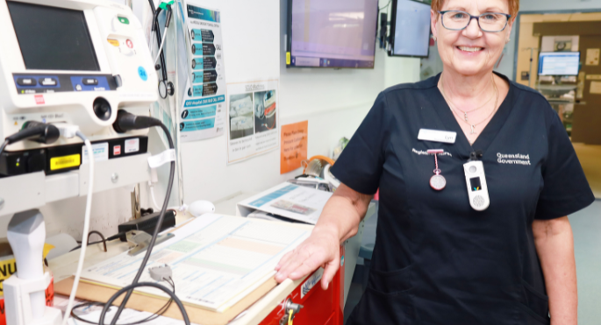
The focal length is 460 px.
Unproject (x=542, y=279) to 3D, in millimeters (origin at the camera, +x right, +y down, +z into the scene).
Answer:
(600, 291, 1157)

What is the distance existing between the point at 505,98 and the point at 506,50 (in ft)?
16.8

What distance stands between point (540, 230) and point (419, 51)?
270 centimetres

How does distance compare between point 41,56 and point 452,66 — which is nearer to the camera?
point 41,56

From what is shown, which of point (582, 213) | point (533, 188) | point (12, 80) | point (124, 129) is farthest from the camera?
point (582, 213)

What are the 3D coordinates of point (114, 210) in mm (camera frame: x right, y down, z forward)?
(-545, 141, 1338)

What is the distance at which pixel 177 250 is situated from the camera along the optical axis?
106 cm

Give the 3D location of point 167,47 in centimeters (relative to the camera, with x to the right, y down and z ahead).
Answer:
(-39, -34, 132)

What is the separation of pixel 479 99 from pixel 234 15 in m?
1.03

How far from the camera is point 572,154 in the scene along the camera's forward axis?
113 cm

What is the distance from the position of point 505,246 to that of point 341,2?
1921 mm

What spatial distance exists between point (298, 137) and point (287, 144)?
0.13 metres

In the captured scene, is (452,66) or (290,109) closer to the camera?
(452,66)

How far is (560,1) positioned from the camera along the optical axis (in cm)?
548

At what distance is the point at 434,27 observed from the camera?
118cm

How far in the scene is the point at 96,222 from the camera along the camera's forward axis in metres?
1.27

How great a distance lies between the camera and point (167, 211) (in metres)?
1.21

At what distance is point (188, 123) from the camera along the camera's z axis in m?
1.56

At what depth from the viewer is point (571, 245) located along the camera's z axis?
1130mm

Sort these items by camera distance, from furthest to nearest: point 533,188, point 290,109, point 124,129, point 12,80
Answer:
point 290,109
point 533,188
point 124,129
point 12,80

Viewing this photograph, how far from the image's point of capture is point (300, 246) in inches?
40.5

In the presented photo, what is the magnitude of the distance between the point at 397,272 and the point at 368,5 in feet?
7.47

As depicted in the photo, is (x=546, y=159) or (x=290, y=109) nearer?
(x=546, y=159)
